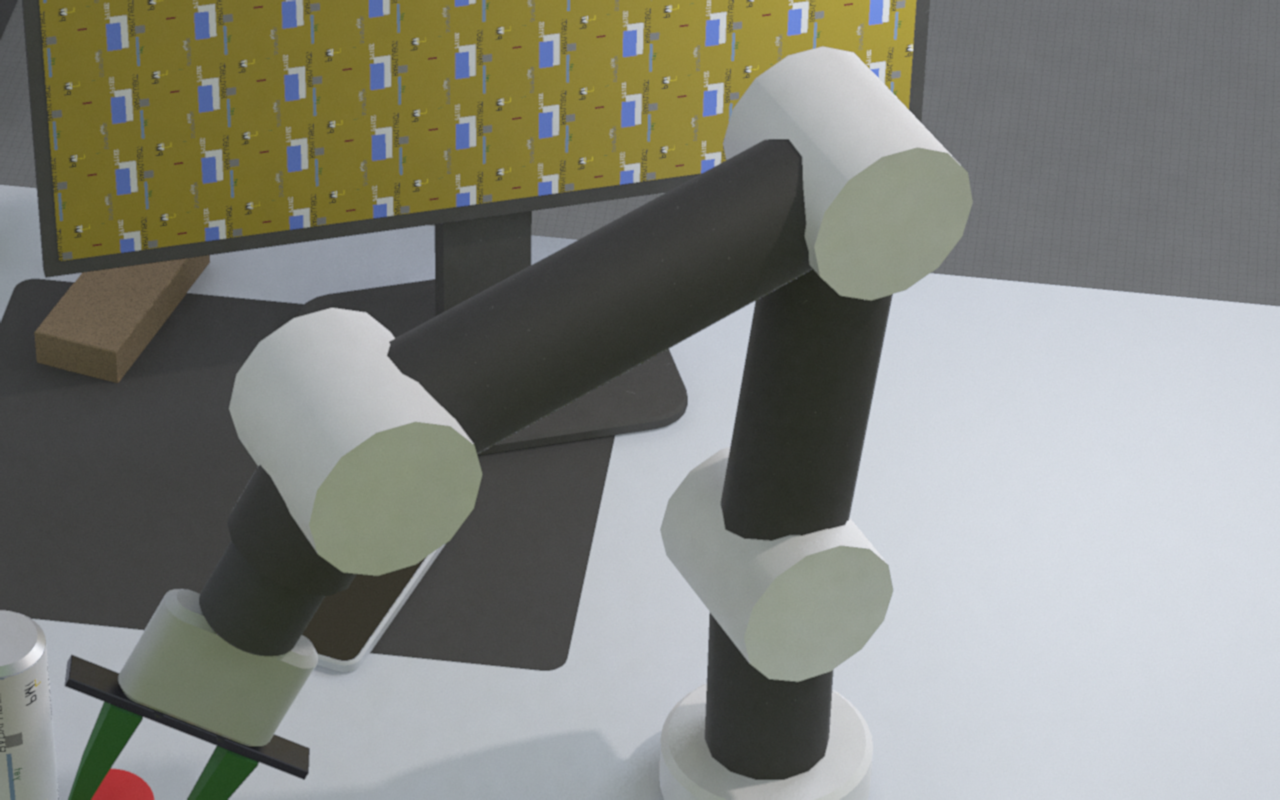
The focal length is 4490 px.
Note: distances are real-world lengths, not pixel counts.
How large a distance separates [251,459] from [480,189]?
214mm

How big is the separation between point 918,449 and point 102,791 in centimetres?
64.3

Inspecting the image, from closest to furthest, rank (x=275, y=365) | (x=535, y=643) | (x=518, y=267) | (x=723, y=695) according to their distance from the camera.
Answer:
(x=275, y=365), (x=723, y=695), (x=535, y=643), (x=518, y=267)

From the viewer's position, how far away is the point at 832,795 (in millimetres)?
2437

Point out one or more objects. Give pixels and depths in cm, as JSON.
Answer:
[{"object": "box", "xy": [113, 316], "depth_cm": 277.1}]

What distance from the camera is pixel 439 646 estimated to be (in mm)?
2575

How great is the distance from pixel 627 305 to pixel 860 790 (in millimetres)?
408

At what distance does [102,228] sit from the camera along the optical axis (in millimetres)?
2634

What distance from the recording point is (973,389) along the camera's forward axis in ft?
9.094

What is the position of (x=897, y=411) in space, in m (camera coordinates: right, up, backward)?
(0.158, -0.007, -2.753)

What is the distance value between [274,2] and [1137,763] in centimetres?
65.3

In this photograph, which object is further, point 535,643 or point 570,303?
point 535,643

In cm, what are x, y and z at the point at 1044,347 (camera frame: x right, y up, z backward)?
(25.3, 3.3, -280.6)

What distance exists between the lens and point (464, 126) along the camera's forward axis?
2.656 meters

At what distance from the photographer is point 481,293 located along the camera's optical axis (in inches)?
85.55

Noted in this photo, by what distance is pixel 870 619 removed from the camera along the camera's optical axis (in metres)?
2.377

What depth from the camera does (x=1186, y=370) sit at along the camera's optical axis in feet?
9.157

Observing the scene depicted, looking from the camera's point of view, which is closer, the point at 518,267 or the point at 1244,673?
the point at 1244,673
